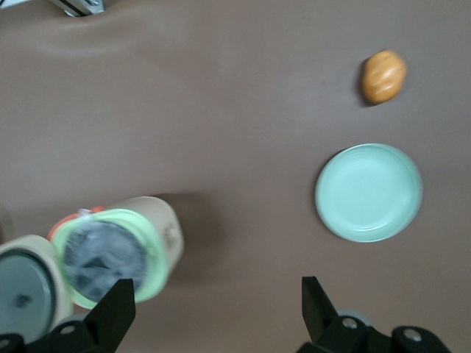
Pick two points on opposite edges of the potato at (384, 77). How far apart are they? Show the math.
True size ≈ 7.0 cm
Opposite edges: (363, 71), (402, 83)
Apparent size = √((402 - 363)² + (83 - 71)²) = 41 px
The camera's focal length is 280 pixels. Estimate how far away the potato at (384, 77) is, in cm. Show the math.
Distance = focal length · true size / apparent size = 280 · 7.0 / 41 = 47.8 cm
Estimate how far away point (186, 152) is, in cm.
59.5
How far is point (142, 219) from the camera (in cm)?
45.3
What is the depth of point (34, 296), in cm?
40.1
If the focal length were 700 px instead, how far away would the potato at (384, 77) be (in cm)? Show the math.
Distance = focal length · true size / apparent size = 700 · 7.0 / 41 = 119.5 cm
